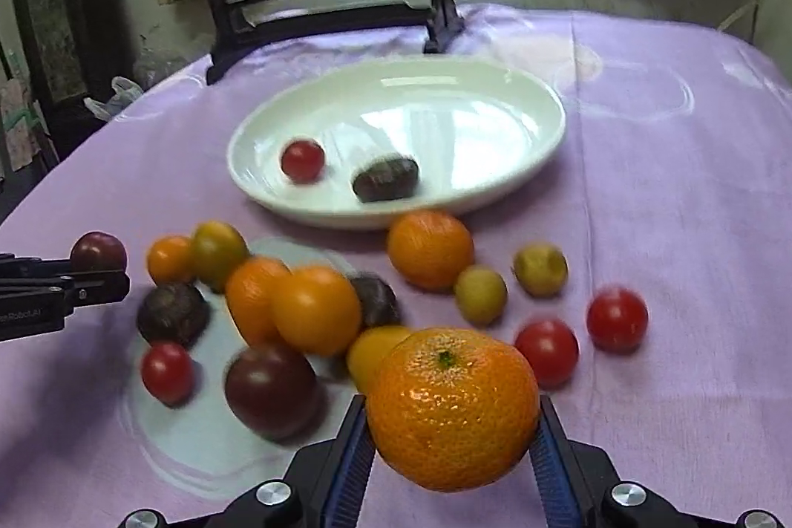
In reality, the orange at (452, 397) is 40 mm wide.
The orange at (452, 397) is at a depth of 98 mm.
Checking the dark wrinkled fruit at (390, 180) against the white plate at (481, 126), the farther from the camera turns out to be the white plate.
